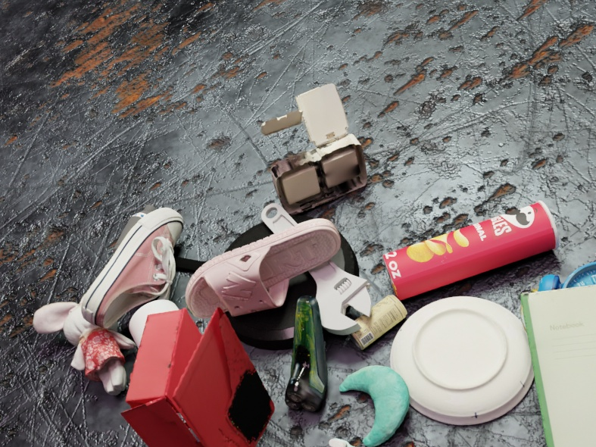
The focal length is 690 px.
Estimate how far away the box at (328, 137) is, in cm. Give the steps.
Edge pixels: (299, 94), (340, 196)
True span across the view ≈ 16.7 cm
Span in pixels = √((340 - 299)² + (196 - 94)²) = 110 px
Distance from the camera = focal length · true span / span in pixels = 690 · 16.7 / 110 = 104.8 cm
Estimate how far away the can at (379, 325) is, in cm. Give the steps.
Edge pixels: (353, 339), (401, 302)
True span across the view ≈ 8.3 cm
Span in pixels = √((401 - 353)² + (339 - 302)²) = 61 px
Distance from the camera = focal length · true span / span in pixels = 690 · 8.3 / 61 = 93.9 cm
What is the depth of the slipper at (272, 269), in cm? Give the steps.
Edge pixels: (186, 306), (340, 241)
True span across the view ≈ 23.0 cm
Span in pixels = √((340 - 186)² + (306 - 241)²) = 167 px
Distance from the camera = focal length · true span / span in pixels = 690 · 23.0 / 167 = 95.0 cm
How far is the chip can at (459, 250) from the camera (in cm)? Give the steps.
Edge pixels: (389, 277), (554, 221)
True span across the view ≈ 23.6 cm
Span in pixels = √((554 - 389)² + (277 - 221)²) = 174 px
Distance from the camera = focal length · true span / span in pixels = 690 · 23.6 / 174 = 93.6 cm
